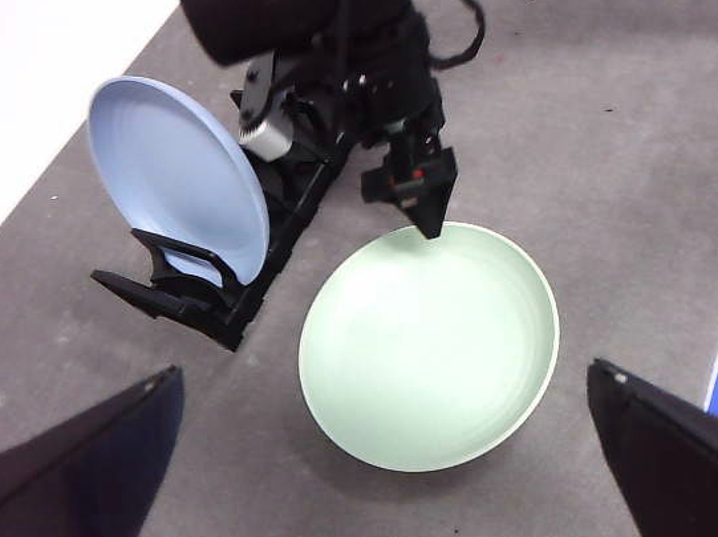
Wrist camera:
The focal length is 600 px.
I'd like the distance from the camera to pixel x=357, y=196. 57.5 cm
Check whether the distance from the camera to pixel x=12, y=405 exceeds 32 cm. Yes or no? yes
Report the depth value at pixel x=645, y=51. 53.1 cm
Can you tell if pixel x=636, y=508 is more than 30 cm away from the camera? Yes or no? no
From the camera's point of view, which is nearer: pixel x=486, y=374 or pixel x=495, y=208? pixel x=486, y=374
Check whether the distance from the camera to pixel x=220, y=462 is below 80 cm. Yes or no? yes
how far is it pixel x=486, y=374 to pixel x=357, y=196 22.3 cm
